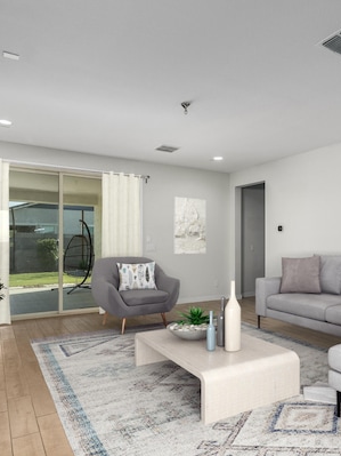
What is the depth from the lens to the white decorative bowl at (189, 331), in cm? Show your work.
Edges: (167, 328), (207, 329)
Real size across the view ≈ 29.2 cm
Apparent size = √((207 − 167)² + (329 − 328)²) = 40 px
Focal length ≈ 350 px
Distance from the camera = focal length × real size ÷ apparent size = 350 × 29.2 ÷ 40 = 255.5 cm
